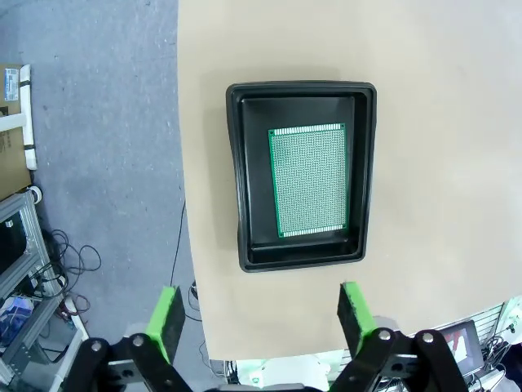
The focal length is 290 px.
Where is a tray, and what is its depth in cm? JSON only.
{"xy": [369, 163], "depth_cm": 27.3}
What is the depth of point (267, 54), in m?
0.261
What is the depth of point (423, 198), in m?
0.329
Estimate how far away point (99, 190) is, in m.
1.165
